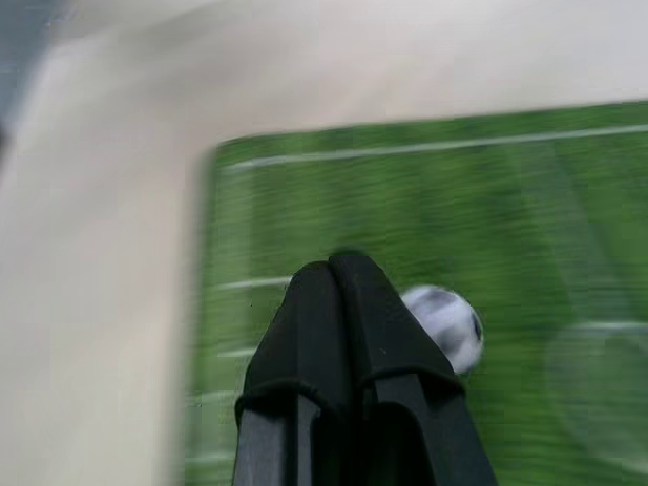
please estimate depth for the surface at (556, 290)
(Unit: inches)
Roughly 4.8 in.
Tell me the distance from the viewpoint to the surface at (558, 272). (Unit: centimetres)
Roughly 12.5 cm from the viewpoint.
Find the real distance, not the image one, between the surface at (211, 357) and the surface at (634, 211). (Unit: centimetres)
Close to 13.8 cm.
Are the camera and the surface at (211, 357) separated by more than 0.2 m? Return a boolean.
false
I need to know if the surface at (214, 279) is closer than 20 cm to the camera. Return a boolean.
true
